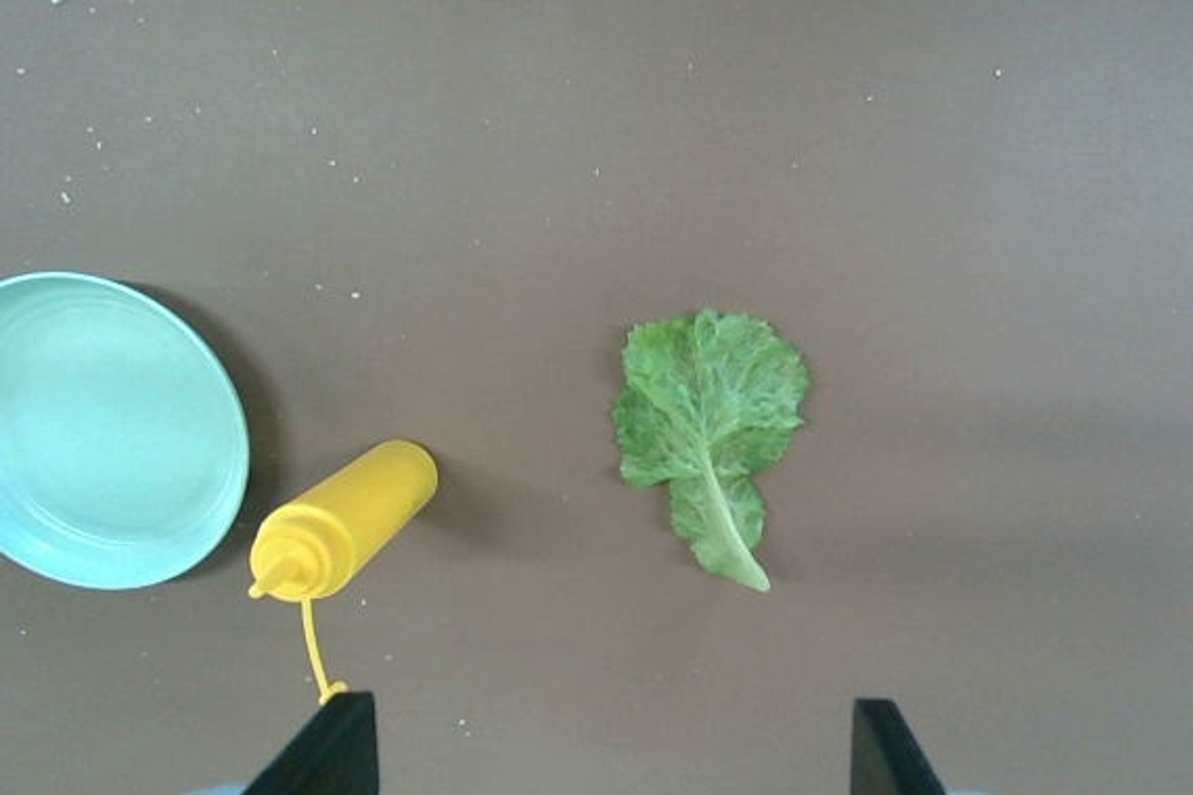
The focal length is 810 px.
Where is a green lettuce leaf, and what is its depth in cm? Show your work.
Position in the image: (708, 419)
Edges: (681, 539), (727, 315)
Span in the image = √((727 - 681)² + (539 - 315)²) = 229 px
Real span ≈ 13.9 cm
Depth = focal length × real span / span in the image = 810 × 13.9 / 229 = 49.2 cm
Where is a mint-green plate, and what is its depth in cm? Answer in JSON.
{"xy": [107, 432], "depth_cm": 51.1}
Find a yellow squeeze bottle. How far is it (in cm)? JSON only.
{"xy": [344, 519], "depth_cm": 38.3}
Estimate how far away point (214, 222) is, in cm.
48.2
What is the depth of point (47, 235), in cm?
48.6
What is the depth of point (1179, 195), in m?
0.47
